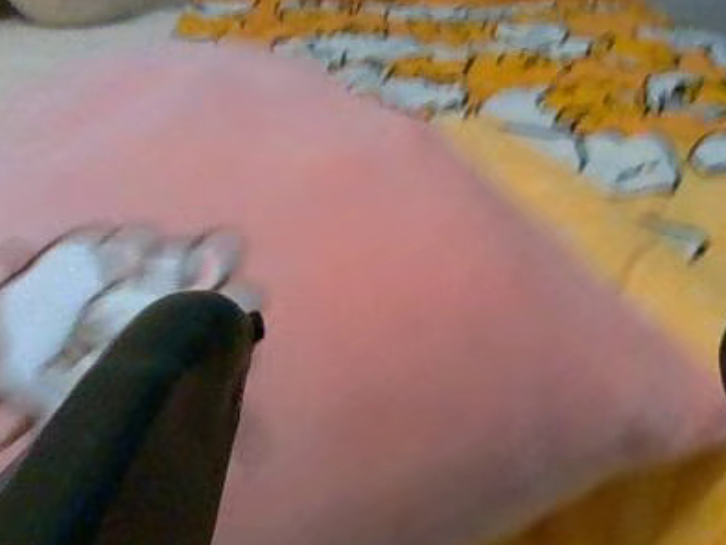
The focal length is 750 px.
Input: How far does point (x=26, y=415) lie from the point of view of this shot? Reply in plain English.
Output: Relative to the camera, point (x=26, y=415) sits at a depth of 7.8 inches.
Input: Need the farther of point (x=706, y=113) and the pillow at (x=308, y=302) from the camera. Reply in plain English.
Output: Out of point (x=706, y=113) and the pillow at (x=308, y=302), the one further from the camera is point (x=706, y=113).
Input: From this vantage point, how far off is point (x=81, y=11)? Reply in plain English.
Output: Relative to the camera, point (x=81, y=11) sits at a depth of 45.1 inches.
